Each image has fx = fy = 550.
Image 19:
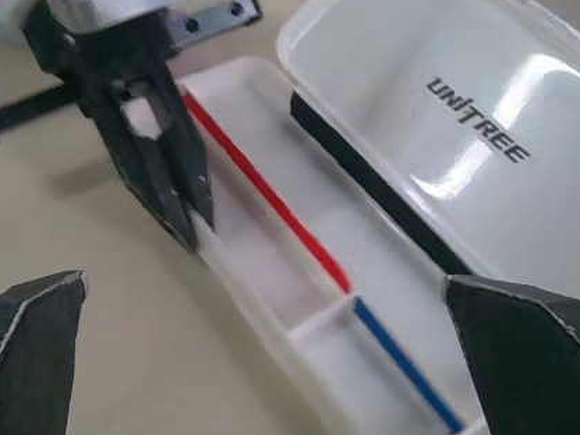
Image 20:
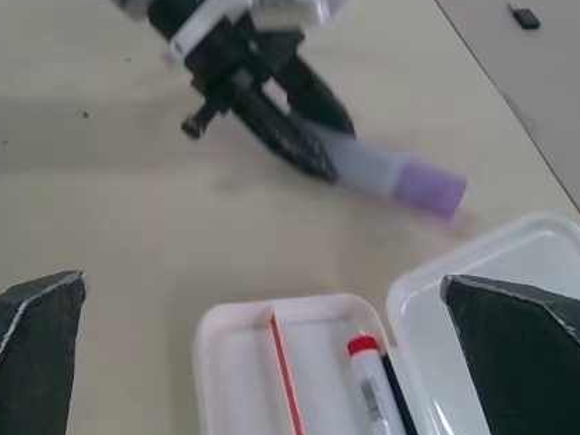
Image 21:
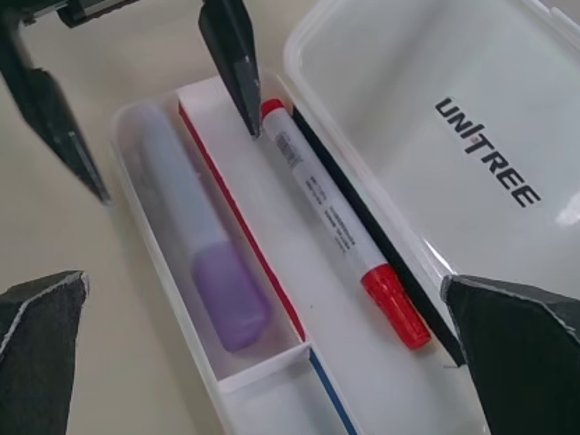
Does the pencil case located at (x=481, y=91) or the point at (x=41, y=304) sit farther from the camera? pencil case located at (x=481, y=91)
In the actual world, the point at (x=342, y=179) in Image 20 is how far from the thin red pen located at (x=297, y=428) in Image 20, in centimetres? 14.2
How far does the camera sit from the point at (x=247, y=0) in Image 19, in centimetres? 24.7
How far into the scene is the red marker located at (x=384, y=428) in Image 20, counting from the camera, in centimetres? 23.5
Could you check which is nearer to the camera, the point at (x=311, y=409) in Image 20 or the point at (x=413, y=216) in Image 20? point at (x=311, y=409) in Image 20
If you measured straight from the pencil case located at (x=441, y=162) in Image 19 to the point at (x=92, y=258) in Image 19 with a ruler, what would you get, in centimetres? 14.9
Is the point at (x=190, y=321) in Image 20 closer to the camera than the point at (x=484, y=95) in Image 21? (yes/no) No.
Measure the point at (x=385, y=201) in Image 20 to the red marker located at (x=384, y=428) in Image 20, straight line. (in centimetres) 12.9
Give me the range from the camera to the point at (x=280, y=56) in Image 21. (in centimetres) 28.5
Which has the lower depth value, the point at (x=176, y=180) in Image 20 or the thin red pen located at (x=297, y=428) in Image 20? thin red pen located at (x=297, y=428) in Image 20
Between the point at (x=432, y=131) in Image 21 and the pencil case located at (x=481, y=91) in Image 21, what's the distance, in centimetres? 2.2
